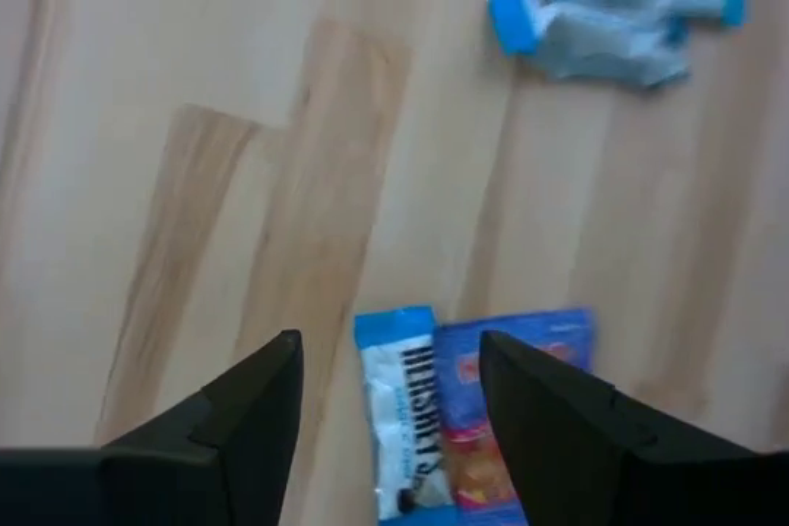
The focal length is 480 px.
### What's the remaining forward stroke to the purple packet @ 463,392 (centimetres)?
Around 7.0 cm forward.

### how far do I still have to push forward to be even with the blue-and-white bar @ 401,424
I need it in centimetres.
6.1 cm more.

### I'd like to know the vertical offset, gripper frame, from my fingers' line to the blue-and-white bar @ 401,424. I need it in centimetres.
Looks like 6.9 cm down.

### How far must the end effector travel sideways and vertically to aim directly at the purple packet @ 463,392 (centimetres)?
You'd go 3.7 cm right and 6.0 cm down.

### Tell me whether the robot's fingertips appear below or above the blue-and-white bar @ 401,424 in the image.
The robot's fingertips appear above the blue-and-white bar @ 401,424 in the image.

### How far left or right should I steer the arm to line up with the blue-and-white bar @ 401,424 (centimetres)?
Something like 1.0 cm right.

